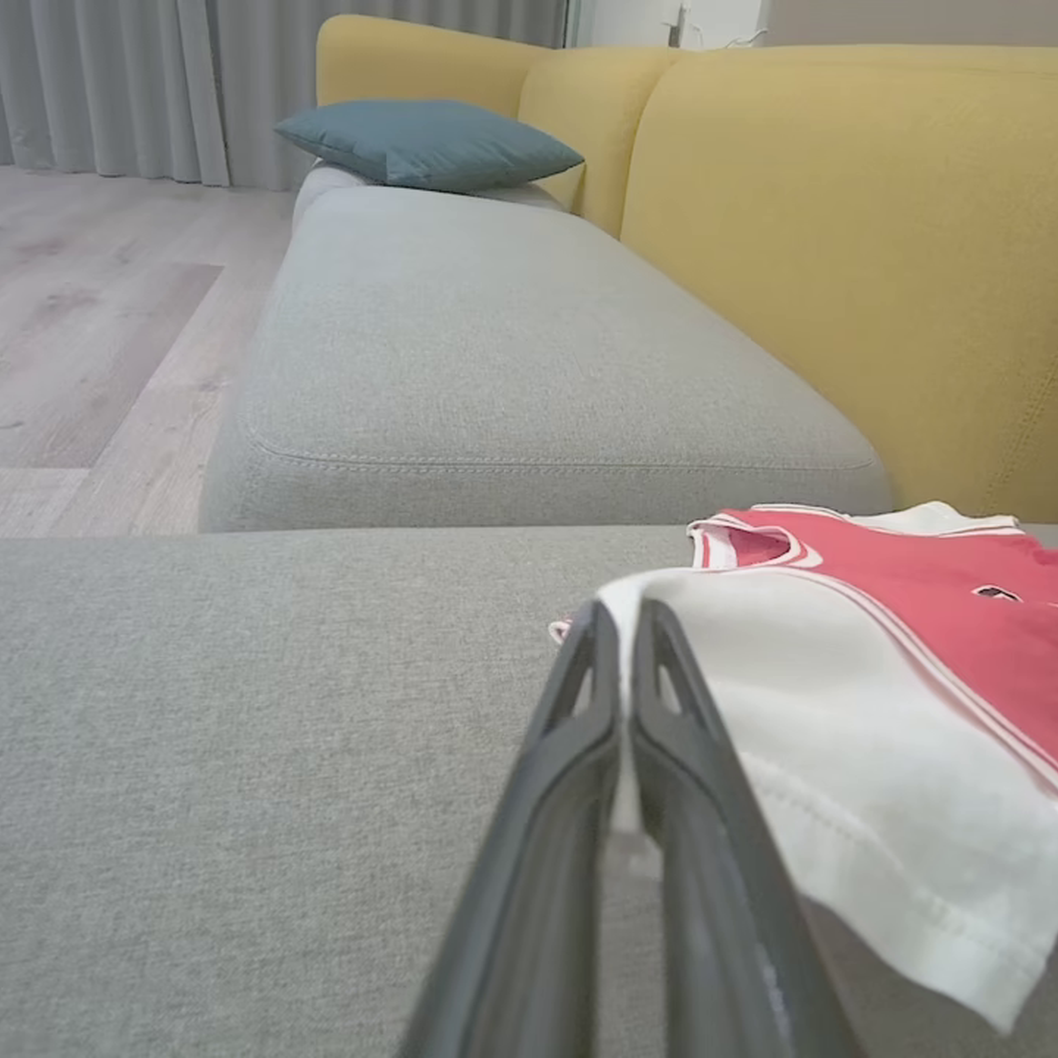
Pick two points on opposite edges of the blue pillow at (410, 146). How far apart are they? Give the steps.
True size ≈ 55.6 cm
Opposite edges: (299, 146), (566, 146)
Size in pixels = 566 − 299 = 267 px
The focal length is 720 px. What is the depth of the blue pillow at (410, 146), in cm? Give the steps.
Distance from the camera = focal length × true size ÷ size in pixels = 720 × 55.6 ÷ 267 = 149.9 cm
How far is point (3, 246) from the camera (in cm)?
183.6
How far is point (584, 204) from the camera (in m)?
1.635
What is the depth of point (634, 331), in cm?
71.8
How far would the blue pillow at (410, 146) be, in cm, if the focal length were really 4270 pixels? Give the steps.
Distance from the camera = focal length × true size ÷ size in pixels = 4270 × 55.6 ÷ 267 = 889.2 cm
